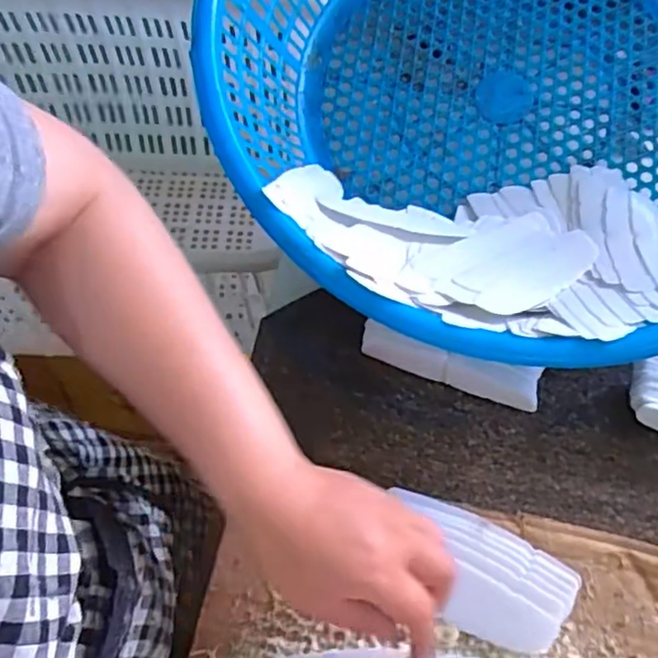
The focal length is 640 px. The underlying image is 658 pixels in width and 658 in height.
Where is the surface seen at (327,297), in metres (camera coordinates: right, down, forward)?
(0.000, -0.030, 0.537)

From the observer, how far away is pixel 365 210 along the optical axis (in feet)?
1.746

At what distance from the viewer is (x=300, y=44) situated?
59.8 centimetres

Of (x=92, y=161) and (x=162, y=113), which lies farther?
(x=162, y=113)

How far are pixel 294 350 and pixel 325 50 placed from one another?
0.306m

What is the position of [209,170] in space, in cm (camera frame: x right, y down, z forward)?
(-21.1, -29.0, 112.7)

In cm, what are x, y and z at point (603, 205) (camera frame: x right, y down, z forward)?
(24.2, -11.2, 53.8)

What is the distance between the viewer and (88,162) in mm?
338

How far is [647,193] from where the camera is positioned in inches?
22.17

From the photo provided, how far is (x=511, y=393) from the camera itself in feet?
1.573

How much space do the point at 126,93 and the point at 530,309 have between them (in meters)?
0.857

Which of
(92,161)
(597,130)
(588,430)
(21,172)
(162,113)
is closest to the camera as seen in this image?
(21,172)

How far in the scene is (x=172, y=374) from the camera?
1.119 ft

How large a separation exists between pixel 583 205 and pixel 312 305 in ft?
0.835

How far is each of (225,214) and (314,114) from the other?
0.564 metres

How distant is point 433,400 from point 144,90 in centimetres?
81.0

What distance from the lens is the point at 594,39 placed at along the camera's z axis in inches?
23.68

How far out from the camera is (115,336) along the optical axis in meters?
0.341

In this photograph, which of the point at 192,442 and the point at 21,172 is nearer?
the point at 21,172

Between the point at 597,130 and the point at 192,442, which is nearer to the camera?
the point at 192,442

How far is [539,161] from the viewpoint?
578 mm

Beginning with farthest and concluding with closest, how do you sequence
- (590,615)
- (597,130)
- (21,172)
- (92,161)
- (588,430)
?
(597,130)
(588,430)
(590,615)
(92,161)
(21,172)

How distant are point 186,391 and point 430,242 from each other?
0.820ft
